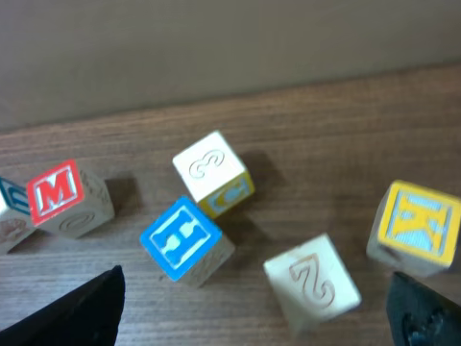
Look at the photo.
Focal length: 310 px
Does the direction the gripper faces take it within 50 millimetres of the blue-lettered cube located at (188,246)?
Yes
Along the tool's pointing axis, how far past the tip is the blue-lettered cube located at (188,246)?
45 millimetres
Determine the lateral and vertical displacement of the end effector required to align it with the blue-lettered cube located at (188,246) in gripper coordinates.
Left: 31 millimetres, down: 20 millimetres
